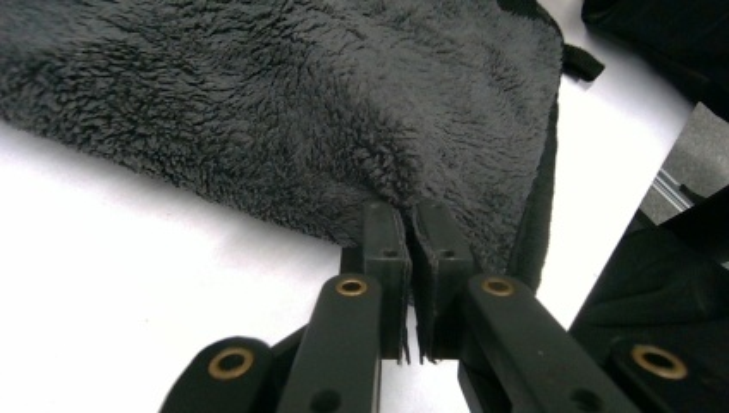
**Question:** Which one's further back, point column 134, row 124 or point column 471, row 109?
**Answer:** Point column 471, row 109

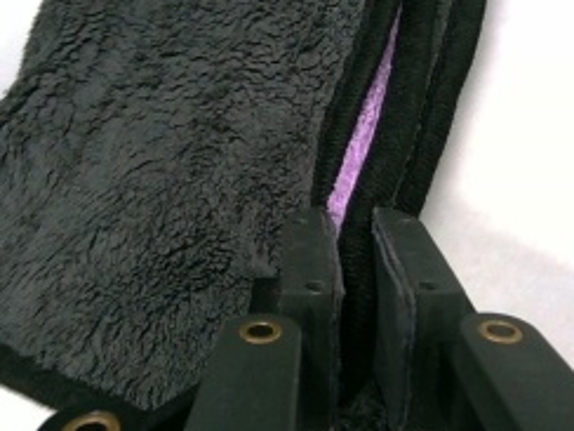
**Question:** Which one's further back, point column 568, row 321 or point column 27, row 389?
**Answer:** Point column 27, row 389

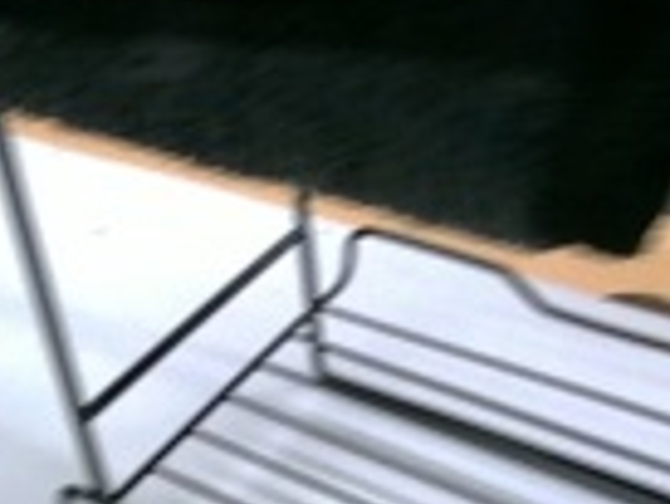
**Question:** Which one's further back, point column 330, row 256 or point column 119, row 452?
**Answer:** Point column 330, row 256

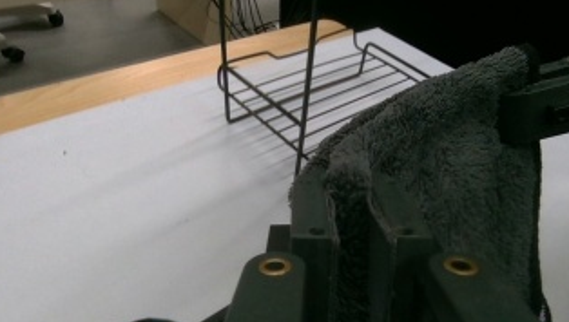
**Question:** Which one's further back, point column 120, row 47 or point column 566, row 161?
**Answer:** Point column 120, row 47

